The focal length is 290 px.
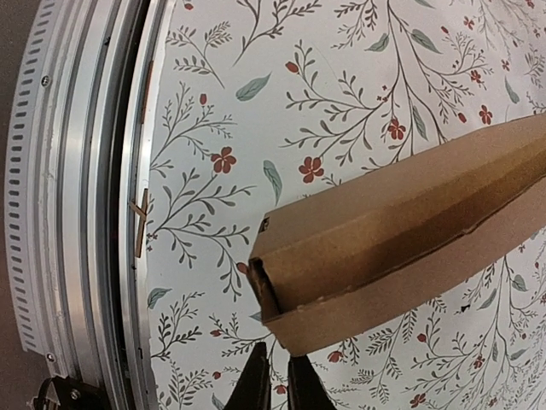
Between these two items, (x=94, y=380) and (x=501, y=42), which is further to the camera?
(x=94, y=380)

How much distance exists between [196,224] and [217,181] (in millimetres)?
35

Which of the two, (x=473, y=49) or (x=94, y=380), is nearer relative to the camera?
(x=473, y=49)

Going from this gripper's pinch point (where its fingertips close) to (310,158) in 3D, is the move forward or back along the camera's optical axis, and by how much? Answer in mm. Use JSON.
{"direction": "forward", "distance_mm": 113}

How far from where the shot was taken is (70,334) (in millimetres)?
219

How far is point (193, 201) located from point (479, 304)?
269mm

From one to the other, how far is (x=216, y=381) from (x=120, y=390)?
120mm

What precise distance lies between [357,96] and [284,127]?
2.40 inches

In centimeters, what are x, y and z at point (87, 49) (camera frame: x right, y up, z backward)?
(-16.7, 13.7, -19.9)

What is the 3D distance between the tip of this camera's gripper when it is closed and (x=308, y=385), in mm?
30

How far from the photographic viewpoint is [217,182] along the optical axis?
0.207m

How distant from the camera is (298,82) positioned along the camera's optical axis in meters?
0.202

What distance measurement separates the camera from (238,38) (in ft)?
0.654

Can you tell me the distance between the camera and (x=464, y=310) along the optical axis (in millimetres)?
214

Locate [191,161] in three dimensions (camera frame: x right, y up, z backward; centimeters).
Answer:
(-6.1, 3.0, -20.6)

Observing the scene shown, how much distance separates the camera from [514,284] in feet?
0.699

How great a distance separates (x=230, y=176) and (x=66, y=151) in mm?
150

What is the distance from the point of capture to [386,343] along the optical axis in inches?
8.50

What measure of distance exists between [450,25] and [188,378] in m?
0.396

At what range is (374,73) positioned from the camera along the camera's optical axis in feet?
0.660

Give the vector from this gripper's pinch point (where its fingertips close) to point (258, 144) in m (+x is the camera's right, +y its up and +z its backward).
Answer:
(-0.012, 0.094, -0.112)

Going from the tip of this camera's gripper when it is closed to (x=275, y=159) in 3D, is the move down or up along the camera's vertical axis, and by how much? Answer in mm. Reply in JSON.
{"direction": "up", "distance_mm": 84}

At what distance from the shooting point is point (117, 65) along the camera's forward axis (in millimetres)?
205

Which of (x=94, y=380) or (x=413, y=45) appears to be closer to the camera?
(x=413, y=45)

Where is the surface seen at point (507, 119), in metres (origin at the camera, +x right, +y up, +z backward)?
(0.216, 0.078, -0.203)
